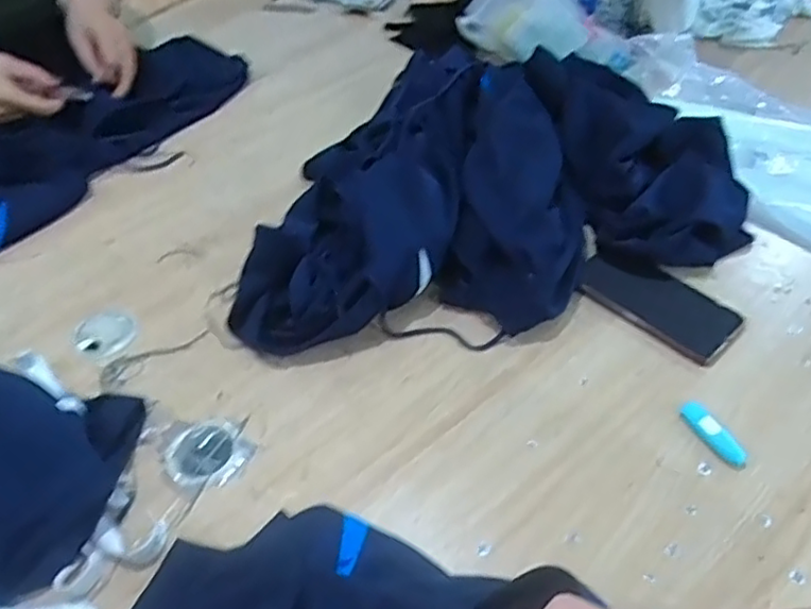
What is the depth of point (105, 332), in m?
0.688
